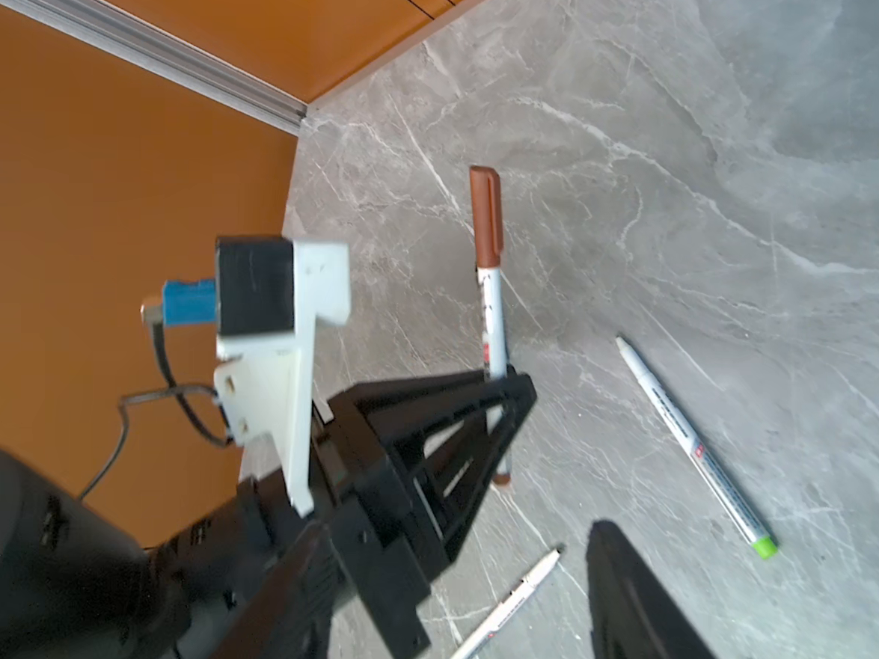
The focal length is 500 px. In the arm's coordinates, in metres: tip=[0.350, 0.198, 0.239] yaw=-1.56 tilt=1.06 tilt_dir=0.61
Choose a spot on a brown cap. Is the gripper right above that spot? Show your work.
Brown cap: at (488, 224)
Going straight down, the gripper lands at: (795, 495)
Error right in the image ≈ -0.060 m
Error up in the image ≈ 0.105 m
Image right, in the arm's axes = (cos(yaw), sin(yaw)) = (cos(-1.56), sin(-1.56)) = (0.011, -1.000)
Image up, in the arm's axes = (-sin(yaw), cos(yaw)) = (1.000, 0.011)
Move = error right × image right + error up × image up = -0.060 × (0.011, -1.000) + 0.105 × (1.000, 0.011) = (0.104, 0.061) m
New position = tip + move = (0.350, 0.198) + (0.104, 0.061) = (0.454, 0.259) m
Length of the move = √(0.104² + 0.061²) = 0.121 m
Lined up (within 0.02 m)? 0.121 ≥ 0.02, so no
